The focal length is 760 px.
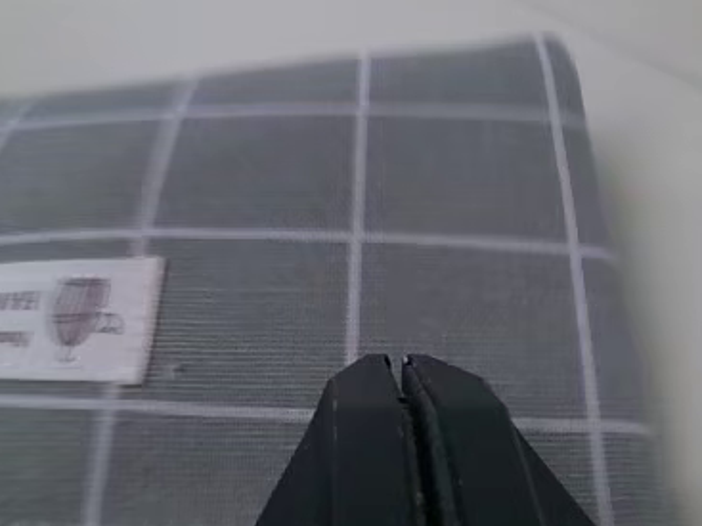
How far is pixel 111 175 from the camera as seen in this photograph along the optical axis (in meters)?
0.158

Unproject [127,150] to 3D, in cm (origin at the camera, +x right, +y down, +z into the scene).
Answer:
(-4.8, -2.4, 16.3)

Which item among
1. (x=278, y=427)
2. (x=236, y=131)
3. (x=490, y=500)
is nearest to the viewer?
(x=490, y=500)

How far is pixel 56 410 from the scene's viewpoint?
4.89 inches

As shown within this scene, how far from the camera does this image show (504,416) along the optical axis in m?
0.075

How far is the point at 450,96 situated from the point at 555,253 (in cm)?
4.6

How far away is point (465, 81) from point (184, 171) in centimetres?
6.4

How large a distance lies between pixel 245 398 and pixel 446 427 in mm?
58

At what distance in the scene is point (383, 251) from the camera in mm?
140

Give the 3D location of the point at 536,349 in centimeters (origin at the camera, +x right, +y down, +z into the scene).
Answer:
(3.1, 1.4, 12.7)

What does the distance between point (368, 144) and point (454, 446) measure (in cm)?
9.8

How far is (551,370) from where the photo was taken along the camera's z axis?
0.408 feet

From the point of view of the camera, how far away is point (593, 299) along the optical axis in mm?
133

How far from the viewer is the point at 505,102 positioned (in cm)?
16.6

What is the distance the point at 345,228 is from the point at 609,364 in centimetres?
5.3

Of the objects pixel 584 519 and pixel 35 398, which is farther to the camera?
pixel 35 398

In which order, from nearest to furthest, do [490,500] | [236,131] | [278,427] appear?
[490,500] → [278,427] → [236,131]

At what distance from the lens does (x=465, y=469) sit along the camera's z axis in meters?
0.067

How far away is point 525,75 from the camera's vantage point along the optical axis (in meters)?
0.172

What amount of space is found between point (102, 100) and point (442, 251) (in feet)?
0.297

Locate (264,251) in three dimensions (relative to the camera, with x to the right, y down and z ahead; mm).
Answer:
(-16, -2, 142)

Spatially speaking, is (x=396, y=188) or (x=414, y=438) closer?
(x=414, y=438)

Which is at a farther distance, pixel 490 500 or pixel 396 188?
pixel 396 188
